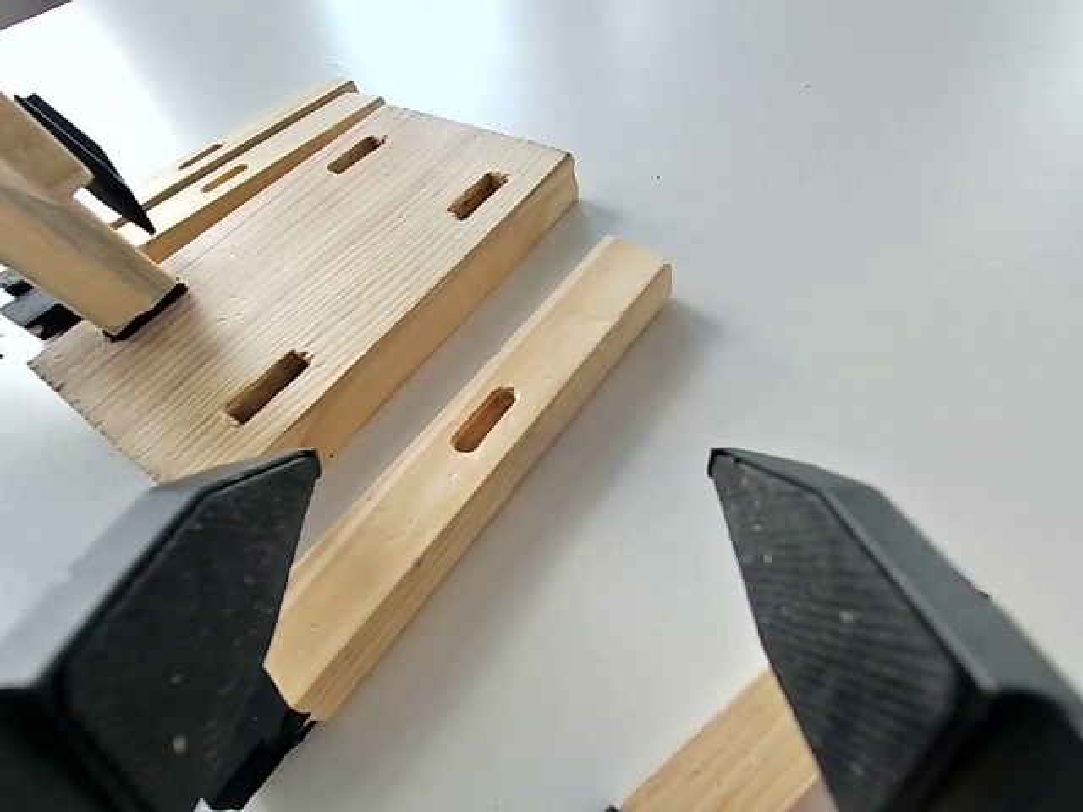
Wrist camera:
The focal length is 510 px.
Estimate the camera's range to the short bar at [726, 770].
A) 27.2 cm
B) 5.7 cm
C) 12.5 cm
C
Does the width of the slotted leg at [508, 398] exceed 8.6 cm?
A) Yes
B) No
B
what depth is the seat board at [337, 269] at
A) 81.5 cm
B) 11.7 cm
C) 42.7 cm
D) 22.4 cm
D
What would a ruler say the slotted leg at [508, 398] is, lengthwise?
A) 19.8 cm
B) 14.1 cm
A
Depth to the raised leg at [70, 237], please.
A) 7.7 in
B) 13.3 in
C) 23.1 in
A
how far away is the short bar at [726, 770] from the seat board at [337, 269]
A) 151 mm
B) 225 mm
B
